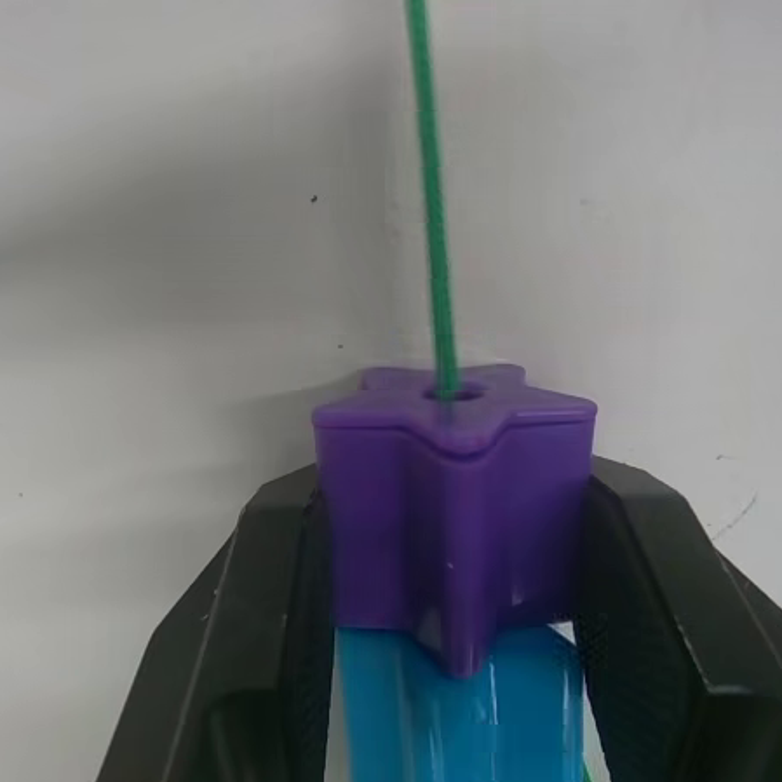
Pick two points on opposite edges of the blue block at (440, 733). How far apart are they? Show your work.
Actual span ~ 3.3 cm
Opposite edges: (347, 736), (582, 730)
Apparent span = sqrt((582 - 347)**2 + (736 - 730)**2) = 235 px
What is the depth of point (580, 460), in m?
0.08
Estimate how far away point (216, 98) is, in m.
0.10
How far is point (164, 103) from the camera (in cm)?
9.7
